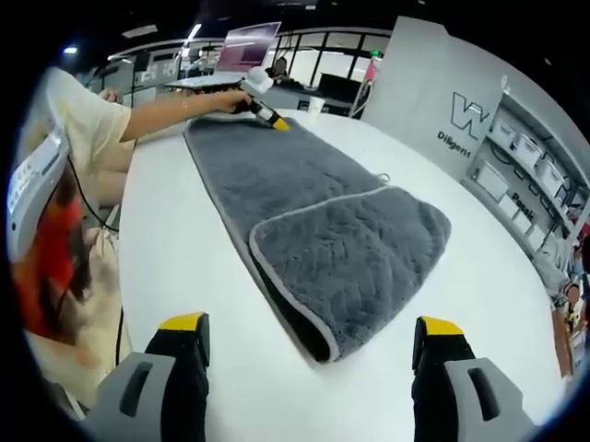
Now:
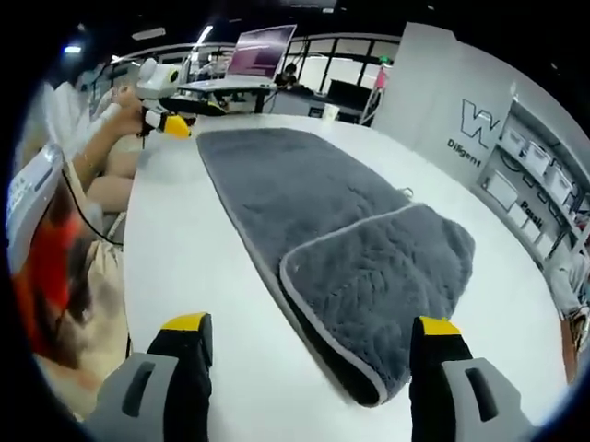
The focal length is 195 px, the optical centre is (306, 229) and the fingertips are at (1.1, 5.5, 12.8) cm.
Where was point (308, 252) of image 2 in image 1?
[276, 224]
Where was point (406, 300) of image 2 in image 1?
[367, 268]
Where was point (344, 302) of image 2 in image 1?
[303, 264]
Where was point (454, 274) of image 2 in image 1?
[425, 250]
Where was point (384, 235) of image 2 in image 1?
[352, 212]
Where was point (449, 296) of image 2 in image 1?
[416, 270]
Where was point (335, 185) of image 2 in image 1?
[311, 169]
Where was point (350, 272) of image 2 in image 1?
[313, 241]
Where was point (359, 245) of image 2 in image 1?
[325, 219]
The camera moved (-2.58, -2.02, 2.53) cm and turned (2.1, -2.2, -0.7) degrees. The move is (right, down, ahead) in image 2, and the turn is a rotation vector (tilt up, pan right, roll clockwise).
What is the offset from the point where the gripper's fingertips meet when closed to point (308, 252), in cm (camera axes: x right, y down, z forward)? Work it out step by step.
In image 1: (276, 224)
Lens distortion: small
Corrected for the turn = (276, 224) rotated by (-2.1, 2.2, 0.7) degrees = (284, 231)
Disparity in x = 284 - 308 = -24 px
Pixels from centre = 284 - 306 = -22 px
Depth = (focal length × move right - pixels from centre × move ahead) / disparity = (195 × (-2.58) - (-22) × 2.53) / (-24) = (-503.1 - (-55.66)) / (-24) = -447.44 / (-24) = 18.6 cm
Right of the camera = (x - centre x) × depth / focal length = (308 - 306) × 18.6 / 195 = 0.2 cm
Down from the camera = (y - centre y) × depth / focal length = (252 - 229) × 18.6 / 195 = 2.2 cm
From the fingertips = (right, down, depth) - fingertips = (0.2, 2.2, 18.6) - (1.1, 5.5, 12.8) = (-0.9, -3.3, 5.8) cm
If I closed now, would that point be between the fingertips? no
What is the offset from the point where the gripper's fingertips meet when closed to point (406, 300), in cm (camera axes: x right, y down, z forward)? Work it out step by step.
In image 1: (367, 268)
Lens distortion: too large to triangulate
Depth by eye ≈ 15.8 cm
Right of the camera ≈ 9.4 cm
Down from the camera ≈ 6.7 cm
From the fingertips = (right, down, depth) - fingertips = (9.4, 6.7, 15.8) - (1.1, 5.5, 12.8) = (8.3, 1.2, 3.0) cm
If I closed now, would that point be between the fingertips? no
